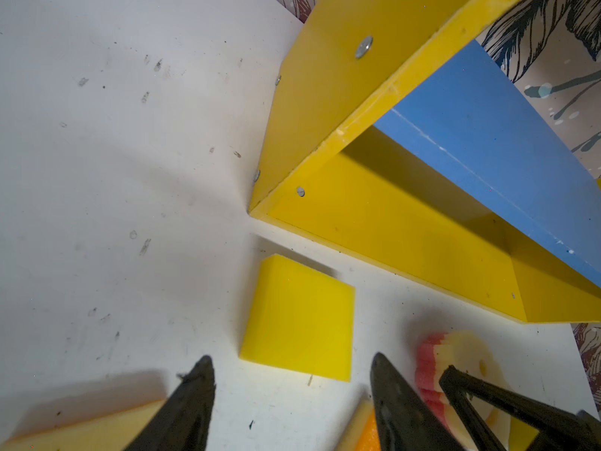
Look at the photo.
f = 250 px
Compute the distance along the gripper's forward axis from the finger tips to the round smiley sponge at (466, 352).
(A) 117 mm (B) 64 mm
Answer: A
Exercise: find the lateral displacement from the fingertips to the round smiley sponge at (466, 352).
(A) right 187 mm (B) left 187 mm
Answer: A
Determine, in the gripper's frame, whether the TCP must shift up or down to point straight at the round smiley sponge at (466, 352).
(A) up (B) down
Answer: B
